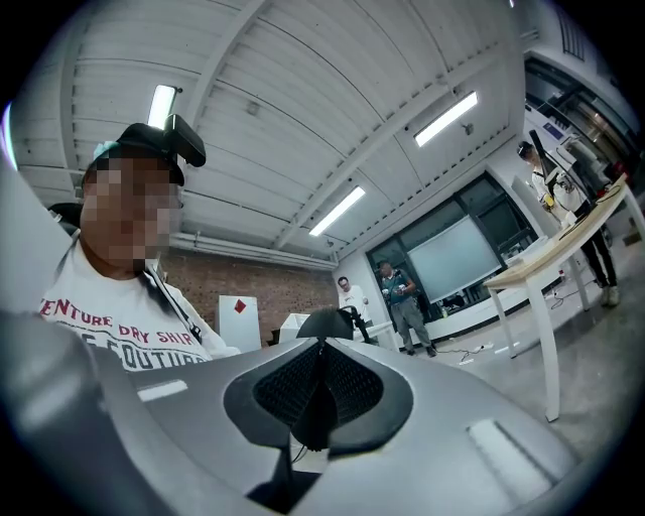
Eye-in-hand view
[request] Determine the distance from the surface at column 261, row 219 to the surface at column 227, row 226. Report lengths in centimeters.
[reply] 68.2 cm.
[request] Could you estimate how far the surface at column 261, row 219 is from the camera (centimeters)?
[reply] 266.8 cm.
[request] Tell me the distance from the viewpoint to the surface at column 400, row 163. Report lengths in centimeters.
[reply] 216.2 cm.
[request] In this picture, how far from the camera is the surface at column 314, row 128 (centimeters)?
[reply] 153.2 cm.
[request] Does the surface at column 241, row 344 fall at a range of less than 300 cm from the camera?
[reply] Yes.
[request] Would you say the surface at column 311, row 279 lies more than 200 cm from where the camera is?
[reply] Yes.
